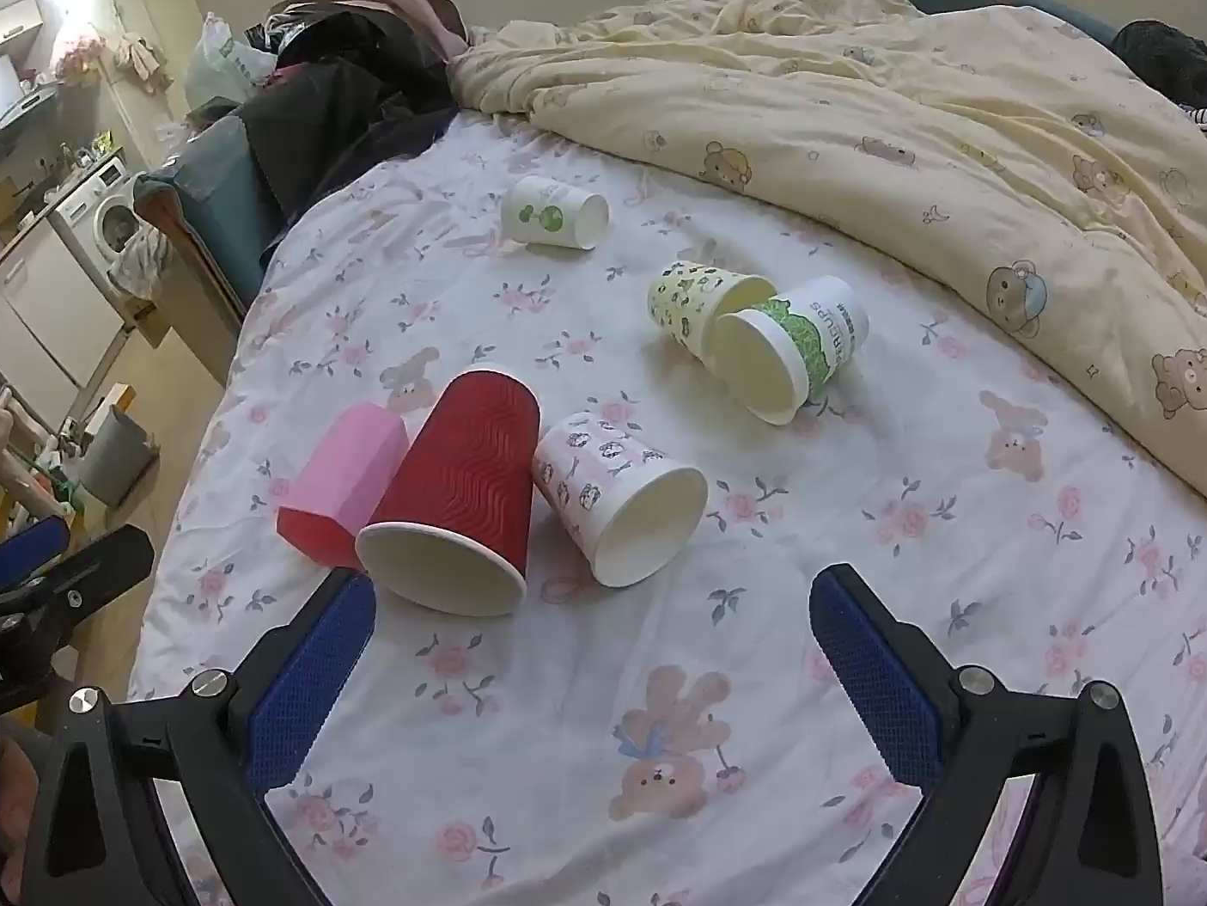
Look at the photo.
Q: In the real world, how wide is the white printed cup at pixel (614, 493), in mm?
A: Close to 58 mm.
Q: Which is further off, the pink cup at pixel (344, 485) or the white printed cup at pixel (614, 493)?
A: My answer is the pink cup.
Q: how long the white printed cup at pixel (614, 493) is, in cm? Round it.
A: close to 9 cm
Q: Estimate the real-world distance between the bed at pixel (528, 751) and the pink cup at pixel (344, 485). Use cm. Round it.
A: roughly 17 cm
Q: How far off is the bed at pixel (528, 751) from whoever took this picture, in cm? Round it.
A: Somewhere near 21 cm.
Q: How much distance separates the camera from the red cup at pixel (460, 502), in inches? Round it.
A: Depth: 9 in.
